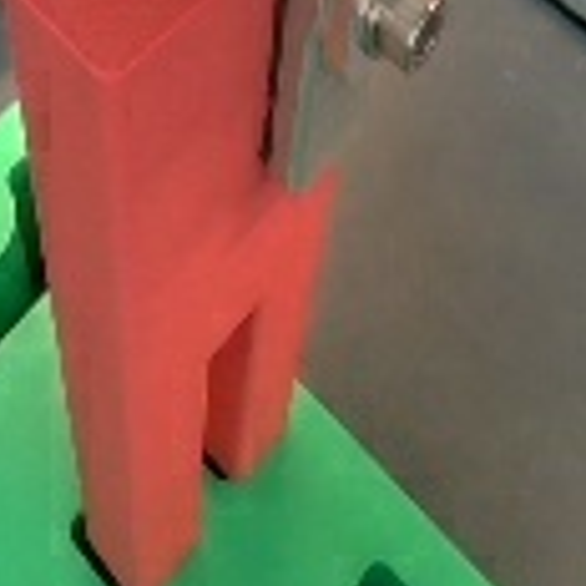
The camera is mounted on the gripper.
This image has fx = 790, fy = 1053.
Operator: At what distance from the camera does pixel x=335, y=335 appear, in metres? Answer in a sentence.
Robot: From the viewpoint of this photo, pixel x=335, y=335 is 0.317 m away.
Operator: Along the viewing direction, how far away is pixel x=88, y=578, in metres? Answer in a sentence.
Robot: The z-distance from the camera to pixel x=88, y=578 is 0.218 m.
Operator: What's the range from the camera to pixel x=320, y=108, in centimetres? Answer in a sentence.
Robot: Pixel x=320, y=108 sits 13.2 cm from the camera.
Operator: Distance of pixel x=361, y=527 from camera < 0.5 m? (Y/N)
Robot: Y
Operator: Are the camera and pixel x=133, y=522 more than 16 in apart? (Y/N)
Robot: N
